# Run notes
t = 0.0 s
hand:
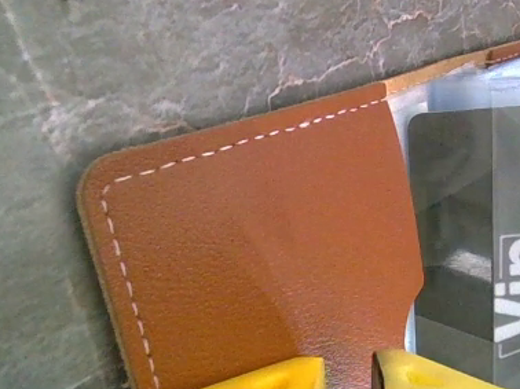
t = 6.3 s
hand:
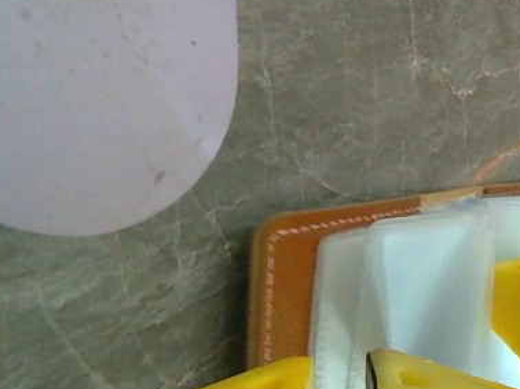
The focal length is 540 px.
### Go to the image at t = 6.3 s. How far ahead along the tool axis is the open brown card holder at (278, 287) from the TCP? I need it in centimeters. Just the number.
1.9

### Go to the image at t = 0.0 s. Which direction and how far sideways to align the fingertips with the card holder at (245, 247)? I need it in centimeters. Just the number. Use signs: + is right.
-1.5

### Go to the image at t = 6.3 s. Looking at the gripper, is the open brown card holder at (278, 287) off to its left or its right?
left

